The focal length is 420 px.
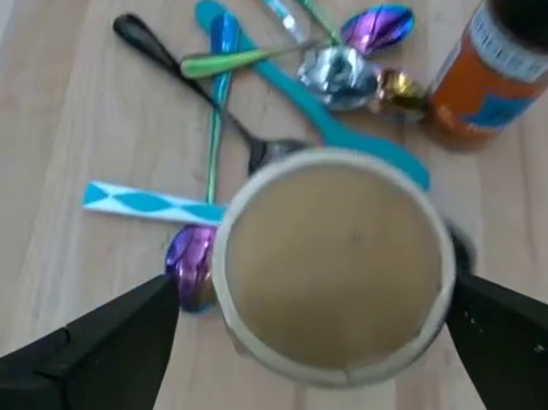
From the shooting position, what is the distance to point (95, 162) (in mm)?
225

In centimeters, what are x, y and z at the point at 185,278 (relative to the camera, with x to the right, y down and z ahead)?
(-3.9, 3.3, 18.4)

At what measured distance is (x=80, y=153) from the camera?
22.7cm

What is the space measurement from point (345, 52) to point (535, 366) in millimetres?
197

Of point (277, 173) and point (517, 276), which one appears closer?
point (277, 173)

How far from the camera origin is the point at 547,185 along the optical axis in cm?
22.2

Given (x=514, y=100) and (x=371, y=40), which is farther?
(x=371, y=40)

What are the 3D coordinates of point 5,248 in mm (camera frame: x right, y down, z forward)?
(-137, 22, 210)

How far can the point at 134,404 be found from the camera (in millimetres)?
80

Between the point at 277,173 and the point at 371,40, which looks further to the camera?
the point at 371,40

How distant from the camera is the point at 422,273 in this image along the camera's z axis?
0.10m

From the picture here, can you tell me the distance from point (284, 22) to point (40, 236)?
0.18 meters

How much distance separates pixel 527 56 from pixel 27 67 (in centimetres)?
25.6

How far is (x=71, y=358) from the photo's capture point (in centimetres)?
6.2

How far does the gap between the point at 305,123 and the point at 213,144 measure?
2.04 inches

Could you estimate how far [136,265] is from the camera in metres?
0.21

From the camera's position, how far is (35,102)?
0.776ft

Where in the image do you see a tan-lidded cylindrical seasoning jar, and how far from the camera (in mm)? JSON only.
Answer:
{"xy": [332, 263], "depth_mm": 102}
